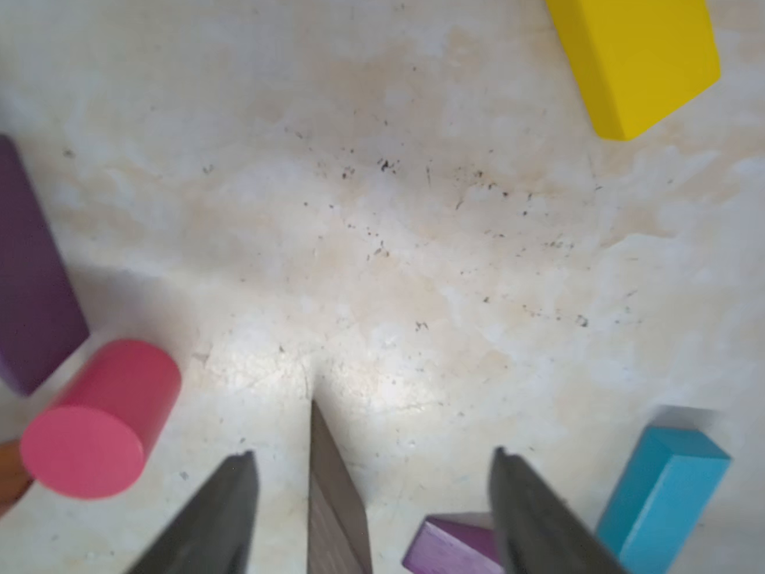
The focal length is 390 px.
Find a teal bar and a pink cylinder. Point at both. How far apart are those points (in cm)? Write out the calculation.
Teal bar: at (676, 466), depth ≈ 15.1 cm
Pink cylinder: at (87, 444), depth ≈ 10.1 cm
Gap across the image ≈ 19.5 cm
Depth gap = 15.1 - 10.1 = 5.0 cm
Distance = √(gap across the image² + depth gap²) = √(19.5² + 5.0²) = 20.1 cm
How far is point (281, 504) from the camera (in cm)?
15.3
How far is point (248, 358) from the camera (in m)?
0.13
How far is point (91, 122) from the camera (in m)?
0.10
